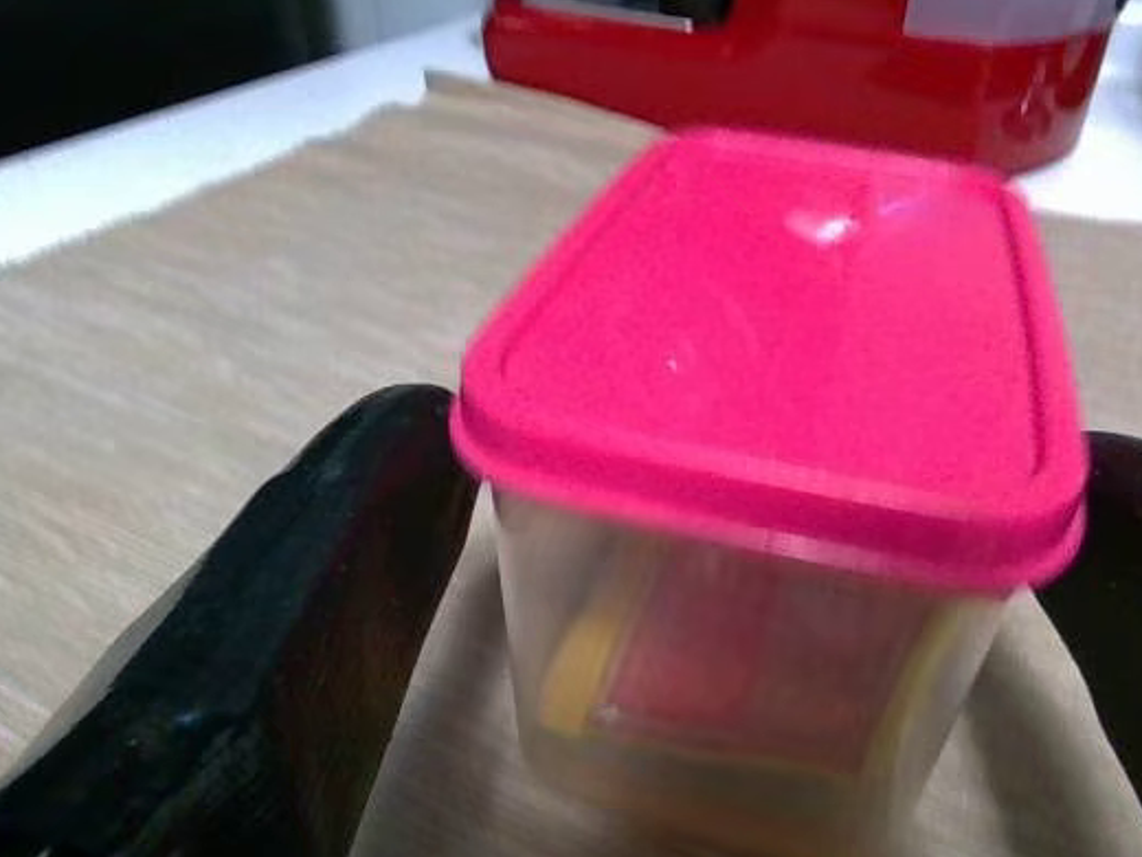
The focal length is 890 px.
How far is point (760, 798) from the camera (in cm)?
10.6
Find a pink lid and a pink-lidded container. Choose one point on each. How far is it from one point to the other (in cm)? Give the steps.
Pink lid: pixel (791, 348), depth ≈ 9.3 cm
Pink-lidded container: pixel (767, 414), depth ≈ 8.1 cm
Gap in the image plane ≈ 0.7 cm
Depth gap = 9.3 − 8.1 = 1.2 cm
Total distance = √(gap in the image plane² + depth gap²) = √(0.7² + 1.2²) = 1.4 cm
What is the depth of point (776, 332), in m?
0.096
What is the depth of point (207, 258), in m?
0.250
